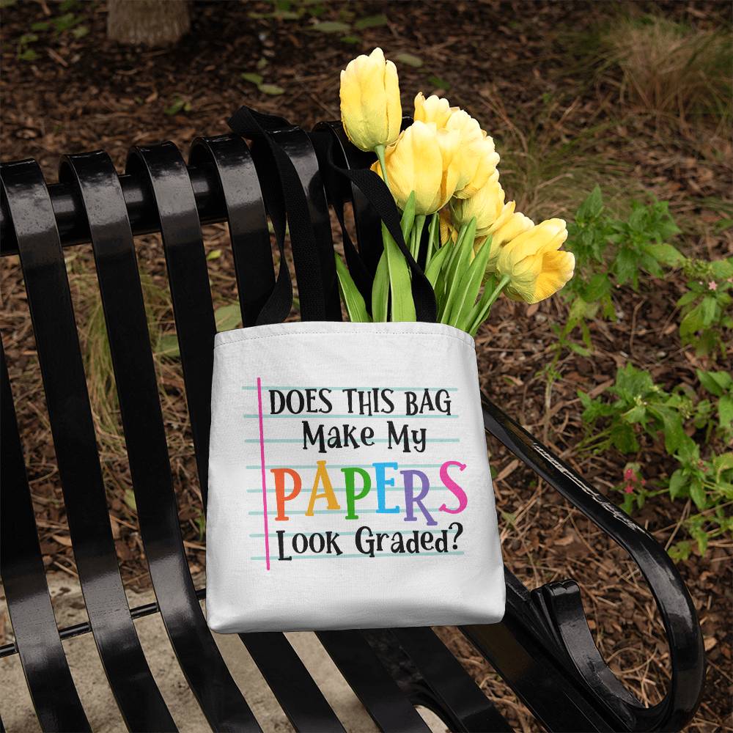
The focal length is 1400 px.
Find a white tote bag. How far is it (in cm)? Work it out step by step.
Position in the image: (349, 479)
Endpoints: (320, 323), (375, 627)
Span in pixels = sqrt((375 - 320)^2 + (627 - 323)^2) = 309 px
Actual span ≈ 37.0 cm
Depth = focal length * actual span / span in pixels = 1400 * 37.0 / 309 = 167.6 cm
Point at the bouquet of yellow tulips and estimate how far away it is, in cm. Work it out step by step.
Position in the image: (444, 209)
Endpoints: (356, 59), (495, 299)
Span in pixels = sqrt((495 - 356)^2 + (299 - 59)^2) = 277 px
Actual span ≈ 34.9 cm
Depth = focal length * actual span / span in pixels = 1400 * 34.9 / 277 = 176.4 cm
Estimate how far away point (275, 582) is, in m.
1.667
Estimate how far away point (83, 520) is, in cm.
183.0
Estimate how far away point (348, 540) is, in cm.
168.2
